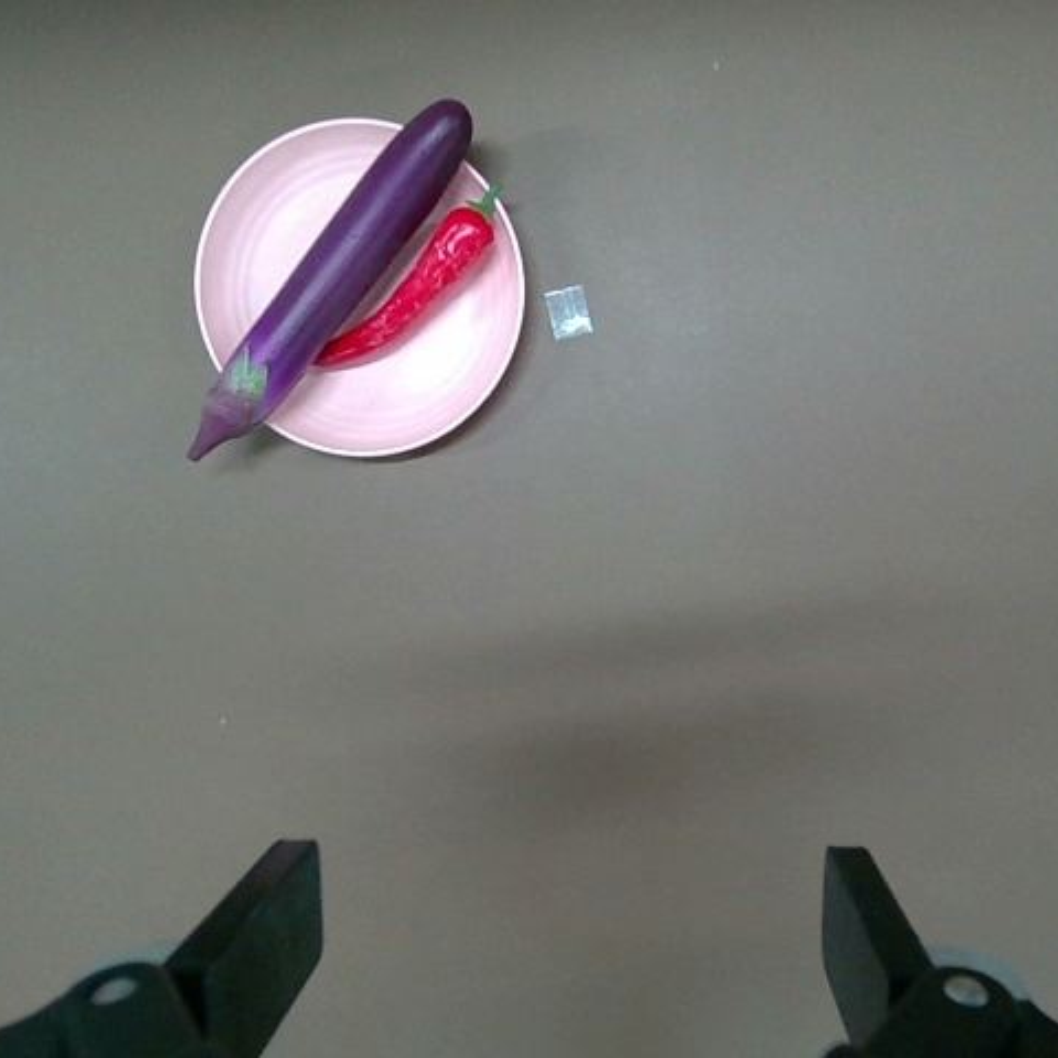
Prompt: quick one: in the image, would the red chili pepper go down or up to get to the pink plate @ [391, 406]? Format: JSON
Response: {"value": "down"}

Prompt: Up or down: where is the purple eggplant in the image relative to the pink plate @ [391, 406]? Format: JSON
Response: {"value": "up"}

